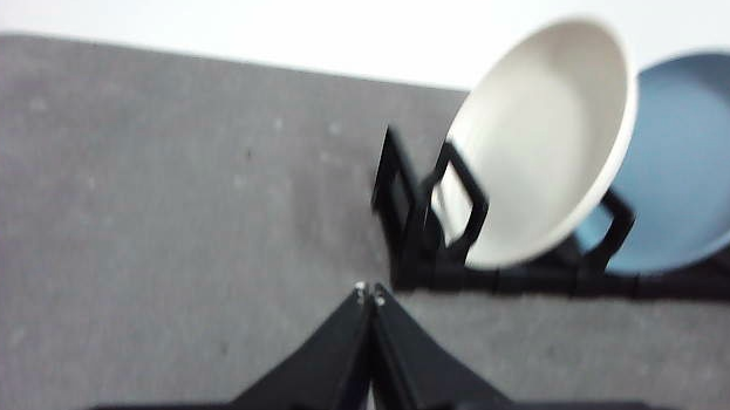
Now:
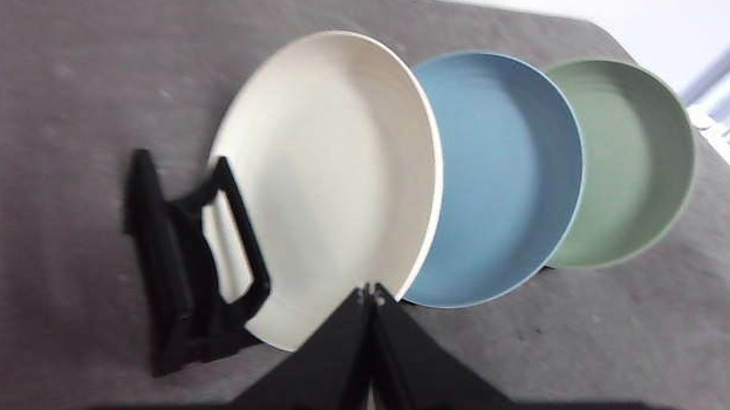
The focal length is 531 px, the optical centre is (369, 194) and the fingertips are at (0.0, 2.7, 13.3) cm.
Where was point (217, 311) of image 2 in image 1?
[440, 252]
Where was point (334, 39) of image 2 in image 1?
[551, 29]
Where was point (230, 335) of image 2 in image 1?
[453, 270]
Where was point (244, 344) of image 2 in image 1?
[464, 277]
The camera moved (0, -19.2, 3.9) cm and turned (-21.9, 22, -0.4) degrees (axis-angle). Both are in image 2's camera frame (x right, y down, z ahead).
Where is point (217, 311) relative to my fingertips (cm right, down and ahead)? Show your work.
In image 1: (440, 252)
Lens distortion: small
Without the rotation = (440, 252) rotated by (21.9, -22, 0.4) degrees = (229, 41)
Parallax in y = 41 - 311 = -270 px
Pixels from centre = 41 - 194 = -153 px
Depth = (focal length * move down - pixels from centre * move ahead) / parallax = (531 * (-19.2) - (-153) * 3.9) / (-270) = (-10195.2 - (-596.7)) / (-270) = -9598.5 / (-270) = 35.5 cm
Right of the camera = (x - centre x) * depth / focal length = (217 - 369) * 35.5 / 531 = -10.2 cm
Down from the camera = (y - centre y) * depth / focal length = (311 - 194) * 35.5 / 531 = 7.8 cm
Offset = (right, down, depth) - fingertips = (-10.2, 7.8, 35.5) - (0.0, 2.7, 13.3) = (-10.2, 5.1, 22.2) cm
Between the fingers? no
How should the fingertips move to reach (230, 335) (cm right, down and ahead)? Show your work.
In image 1: (453, 270)
Lens distortion: small
Without the rotation = (453, 270) rotated by (21.9, -22, 0.4) degrees = (243, 61)
Parallax in y = 61 - 335 = -274 px
Pixels from centre = 61 - 194 = -133 px
Depth = (focal length * move down - pixels from centre * move ahead) / parallax = (531 * (-19.2) - (-133) * 3.9) / (-274) = (-10195.2 - (-518.7)) / (-274) = -9676.5 / (-274) = 35.3 cm
Right of the camera = (x - centre x) * depth / focal length = (230 - 369) * 35.3 / 531 = -9.2 cm
Down from the camera = (y - centre y) * depth / focal length = (335 - 194) * 35.3 / 531 = 9.4 cm
Offset = (right, down, depth) - fingertips = (-9.2, 9.4, 35.3) - (0.0, 2.7, 13.3) = (-9.2, 6.7, 22.0) cm
Between the fingers? no
